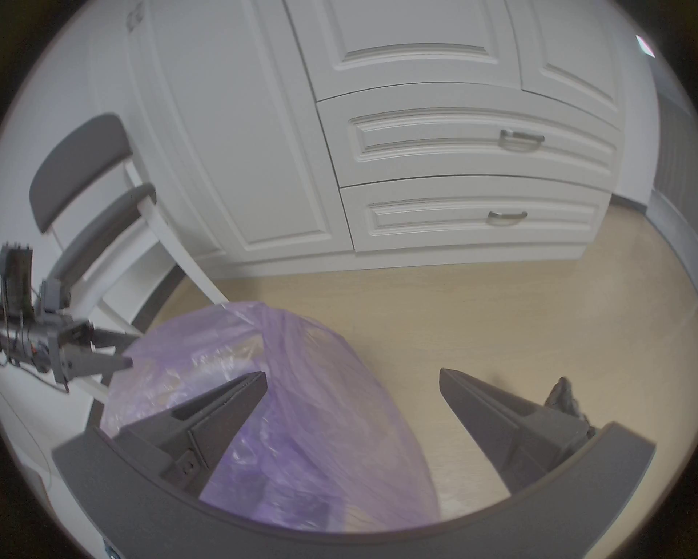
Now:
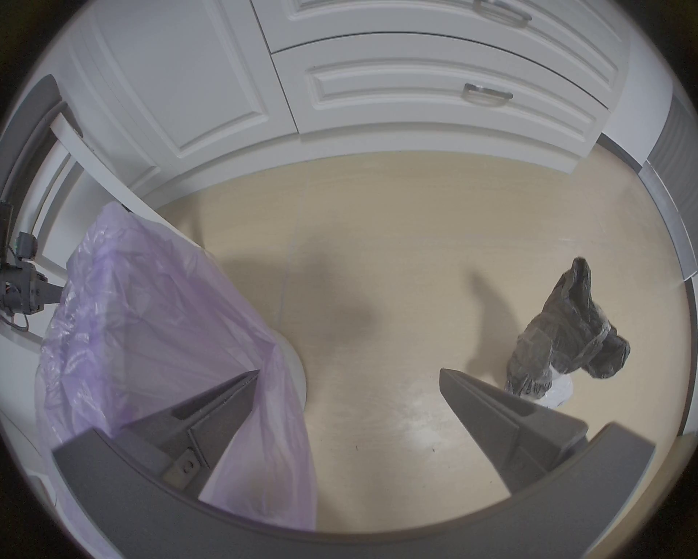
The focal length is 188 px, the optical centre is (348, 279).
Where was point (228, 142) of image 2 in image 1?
[294, 248]
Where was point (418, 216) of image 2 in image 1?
[451, 331]
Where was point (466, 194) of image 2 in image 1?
[490, 306]
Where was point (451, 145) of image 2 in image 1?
[477, 258]
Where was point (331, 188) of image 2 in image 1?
[380, 301]
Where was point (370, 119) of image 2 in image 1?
[413, 244]
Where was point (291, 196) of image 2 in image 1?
[346, 304]
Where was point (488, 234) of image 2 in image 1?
[507, 342]
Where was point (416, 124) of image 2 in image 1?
[449, 246]
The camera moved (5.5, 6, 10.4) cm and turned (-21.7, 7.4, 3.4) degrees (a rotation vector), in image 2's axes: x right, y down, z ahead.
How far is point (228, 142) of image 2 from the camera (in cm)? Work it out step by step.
Match in image 1: (294, 248)
Lens distortion: too large to triangulate
Depth ≈ 34.2 cm
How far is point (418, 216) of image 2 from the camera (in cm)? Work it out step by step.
Match in image 1: (451, 331)
Lens distortion: too large to triangulate
Depth ≈ 31.4 cm
